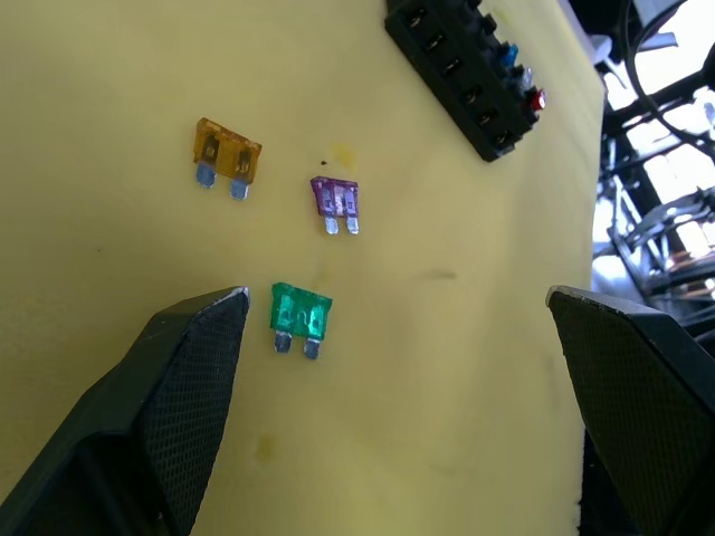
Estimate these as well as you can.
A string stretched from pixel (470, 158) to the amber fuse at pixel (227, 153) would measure 15.0cm.
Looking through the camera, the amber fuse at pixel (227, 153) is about 12.6cm away.
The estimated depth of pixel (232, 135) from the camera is 12.8cm.
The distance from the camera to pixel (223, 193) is 12.3cm.
